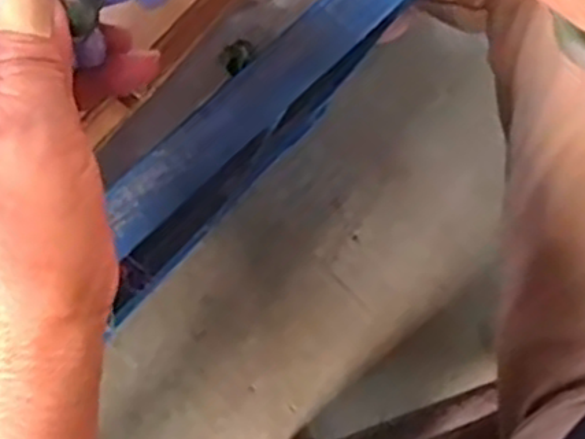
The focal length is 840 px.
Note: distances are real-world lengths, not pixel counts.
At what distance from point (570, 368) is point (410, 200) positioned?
371 mm

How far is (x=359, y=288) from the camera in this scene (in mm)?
749

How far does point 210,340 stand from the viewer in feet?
2.365

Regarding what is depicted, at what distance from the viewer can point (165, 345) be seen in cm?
71.1

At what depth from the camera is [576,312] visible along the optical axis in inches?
16.23

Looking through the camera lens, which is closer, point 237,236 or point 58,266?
point 58,266

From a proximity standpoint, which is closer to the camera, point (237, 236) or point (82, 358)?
point (82, 358)

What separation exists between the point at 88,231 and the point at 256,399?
1.756 ft

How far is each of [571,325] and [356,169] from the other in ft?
1.226

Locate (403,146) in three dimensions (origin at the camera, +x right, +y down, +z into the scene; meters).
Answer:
(0.093, -0.066, 0.781)

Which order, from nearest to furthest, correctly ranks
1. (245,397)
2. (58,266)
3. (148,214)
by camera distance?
(58,266)
(148,214)
(245,397)

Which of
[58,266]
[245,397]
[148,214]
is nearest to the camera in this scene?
[58,266]

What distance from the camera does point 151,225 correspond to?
0.300 m

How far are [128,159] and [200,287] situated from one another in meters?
0.353

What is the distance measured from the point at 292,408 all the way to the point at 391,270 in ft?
0.474

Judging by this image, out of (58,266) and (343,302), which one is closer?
(58,266)

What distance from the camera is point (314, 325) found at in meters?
0.740

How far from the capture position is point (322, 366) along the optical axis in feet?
2.421

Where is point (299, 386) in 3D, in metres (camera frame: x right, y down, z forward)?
(0.002, 0.139, 0.731)

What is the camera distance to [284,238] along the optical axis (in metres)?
0.742

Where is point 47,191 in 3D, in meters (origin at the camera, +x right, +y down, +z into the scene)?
(-0.058, -0.007, 0.193)

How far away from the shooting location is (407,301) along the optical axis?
2.487 feet

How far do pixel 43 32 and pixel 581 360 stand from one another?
299mm
